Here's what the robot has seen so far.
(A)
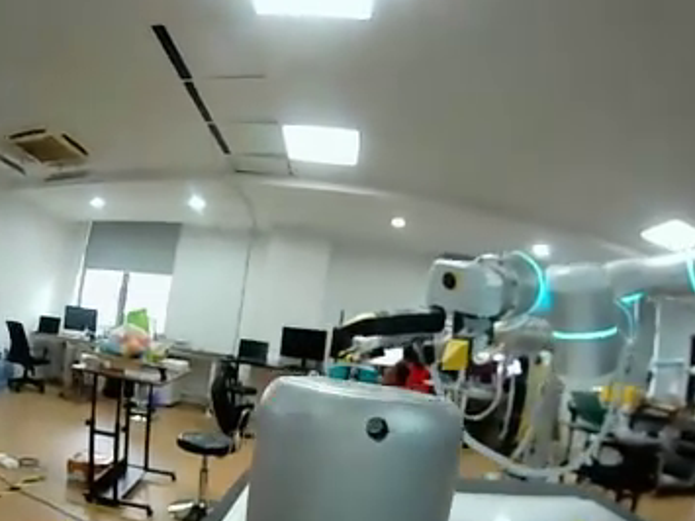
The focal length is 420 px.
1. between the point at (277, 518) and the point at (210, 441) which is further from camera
It's the point at (210, 441).
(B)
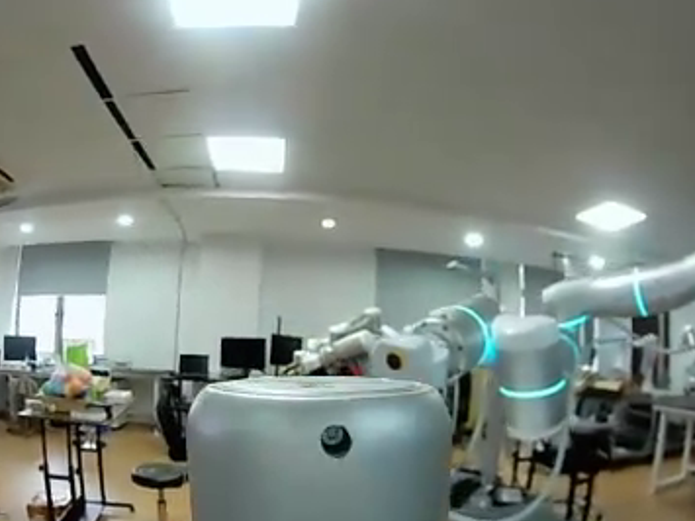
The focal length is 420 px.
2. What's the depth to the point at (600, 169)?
Around 3.00 m.
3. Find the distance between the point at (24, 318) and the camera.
The point at (24, 318) sits about 4.05 m away.
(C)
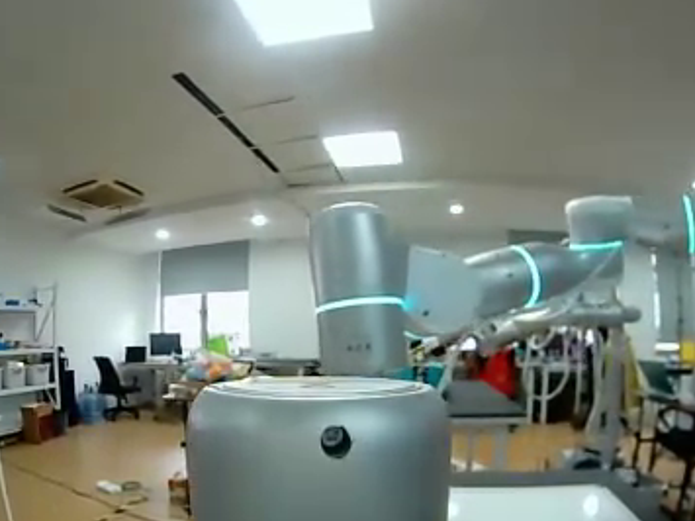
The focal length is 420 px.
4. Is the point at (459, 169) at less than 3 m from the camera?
no
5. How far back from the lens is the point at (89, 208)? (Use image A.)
4.58 m, roughly.
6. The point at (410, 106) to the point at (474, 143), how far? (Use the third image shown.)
About 0.80 m.
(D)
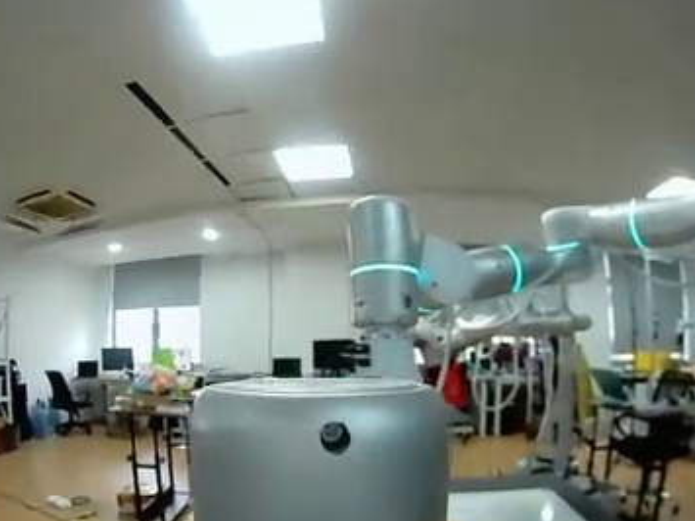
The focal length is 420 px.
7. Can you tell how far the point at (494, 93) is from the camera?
Roughly 2.46 m from the viewpoint.
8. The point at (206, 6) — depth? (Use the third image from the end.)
It's about 1.57 m away.
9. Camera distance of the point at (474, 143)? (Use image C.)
Depth: 3.30 m.
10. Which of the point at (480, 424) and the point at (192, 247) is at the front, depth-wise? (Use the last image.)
The point at (480, 424), by the look of it.
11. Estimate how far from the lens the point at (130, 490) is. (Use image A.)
Approximately 1.87 m.
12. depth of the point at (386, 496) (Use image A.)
I'd say 0.07 m.
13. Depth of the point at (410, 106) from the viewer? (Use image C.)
Looks like 2.79 m.
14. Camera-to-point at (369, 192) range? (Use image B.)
The camera is 4.08 m from the point at (369, 192).
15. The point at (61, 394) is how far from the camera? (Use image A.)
About 3.91 m from the camera.
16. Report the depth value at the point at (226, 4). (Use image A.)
Maybe 1.80 m.
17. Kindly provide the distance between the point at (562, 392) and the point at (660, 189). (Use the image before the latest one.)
It's about 2.61 m.
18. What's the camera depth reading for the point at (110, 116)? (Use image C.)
It's roughly 2.43 m from the lens.
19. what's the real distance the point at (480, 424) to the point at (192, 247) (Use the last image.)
I'd say 4.07 m.
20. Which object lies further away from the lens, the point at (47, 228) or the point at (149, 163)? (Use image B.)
That would be the point at (47, 228).
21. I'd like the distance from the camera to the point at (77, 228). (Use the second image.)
Its depth is about 4.20 m.
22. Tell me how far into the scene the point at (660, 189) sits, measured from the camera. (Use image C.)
3.55 m or so.
